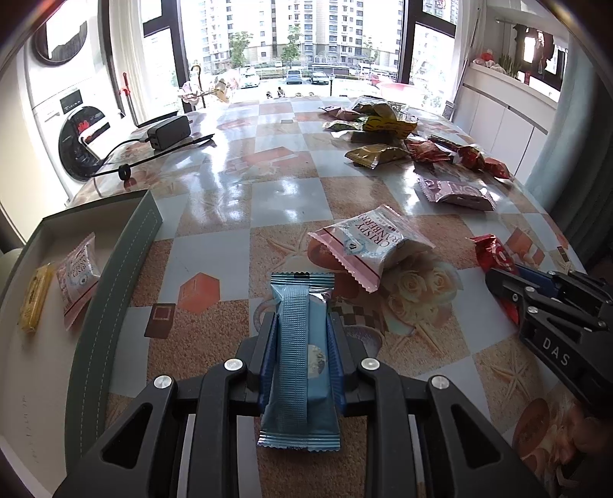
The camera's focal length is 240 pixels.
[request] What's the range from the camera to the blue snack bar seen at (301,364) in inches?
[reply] Approx. 3.9 inches
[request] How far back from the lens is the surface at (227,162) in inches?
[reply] Approx. 9.7 inches
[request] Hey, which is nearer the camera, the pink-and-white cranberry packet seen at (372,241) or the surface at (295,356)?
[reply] The surface at (295,356)
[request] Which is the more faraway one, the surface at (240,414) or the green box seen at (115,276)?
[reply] The green box seen at (115,276)
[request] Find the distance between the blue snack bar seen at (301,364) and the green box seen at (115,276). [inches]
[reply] Approx. 5.0 inches
